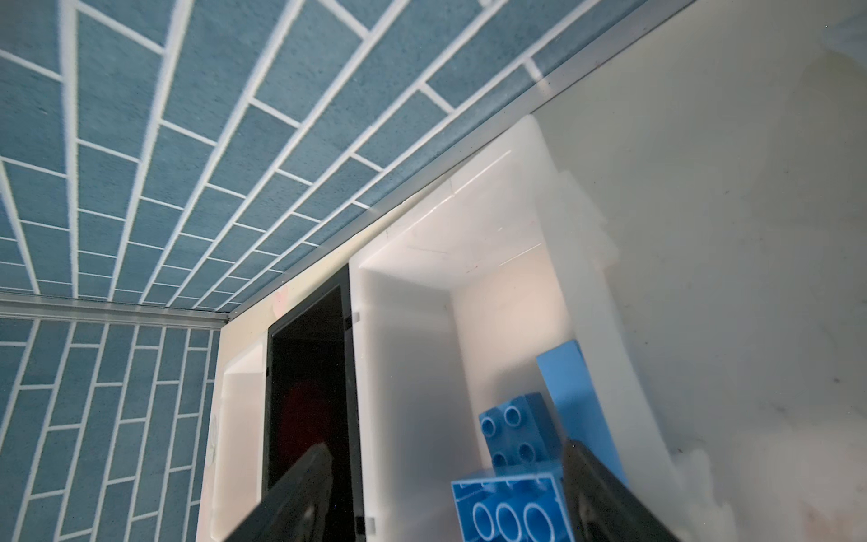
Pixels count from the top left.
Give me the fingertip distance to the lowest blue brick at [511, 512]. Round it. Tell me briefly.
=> Looks like 6 centimetres.
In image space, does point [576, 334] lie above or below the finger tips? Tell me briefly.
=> In the picture, point [576, 334] is above the finger tips.
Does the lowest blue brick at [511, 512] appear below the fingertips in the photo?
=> Yes.
